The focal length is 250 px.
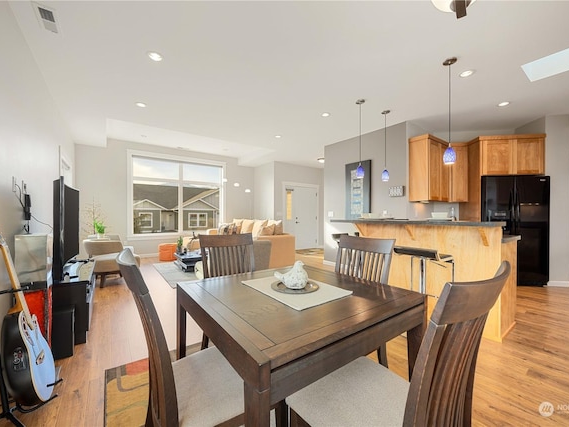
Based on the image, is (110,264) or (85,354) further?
(110,264)

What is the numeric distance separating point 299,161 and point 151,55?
17.6 ft

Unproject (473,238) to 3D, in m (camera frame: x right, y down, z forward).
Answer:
(1.82, 0.24, 2.38)

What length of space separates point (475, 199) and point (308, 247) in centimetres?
492

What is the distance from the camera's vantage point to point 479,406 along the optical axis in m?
1.47

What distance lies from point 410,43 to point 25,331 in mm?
3504

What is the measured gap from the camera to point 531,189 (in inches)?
156

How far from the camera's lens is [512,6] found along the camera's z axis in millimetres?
1813

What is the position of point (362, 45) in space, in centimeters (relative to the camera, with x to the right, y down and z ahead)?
(71, -153, 229)

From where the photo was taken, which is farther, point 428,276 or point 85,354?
point 428,276

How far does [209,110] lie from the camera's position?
3.85 m

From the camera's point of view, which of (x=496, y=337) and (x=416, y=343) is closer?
(x=416, y=343)

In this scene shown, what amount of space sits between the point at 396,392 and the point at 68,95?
182 inches

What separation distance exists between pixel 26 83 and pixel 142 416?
9.71 ft

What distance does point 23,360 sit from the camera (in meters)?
1.48

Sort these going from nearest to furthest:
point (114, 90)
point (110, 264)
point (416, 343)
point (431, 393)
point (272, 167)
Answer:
point (431, 393) → point (416, 343) → point (114, 90) → point (110, 264) → point (272, 167)

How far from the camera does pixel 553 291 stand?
11.9 feet

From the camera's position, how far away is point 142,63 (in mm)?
2669

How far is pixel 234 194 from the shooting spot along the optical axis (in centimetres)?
801

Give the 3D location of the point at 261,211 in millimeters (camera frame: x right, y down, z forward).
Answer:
(-722, -61, 8156)

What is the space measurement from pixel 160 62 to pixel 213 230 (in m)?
4.42

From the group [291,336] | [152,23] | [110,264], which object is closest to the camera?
[291,336]

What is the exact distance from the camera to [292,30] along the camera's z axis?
213 cm
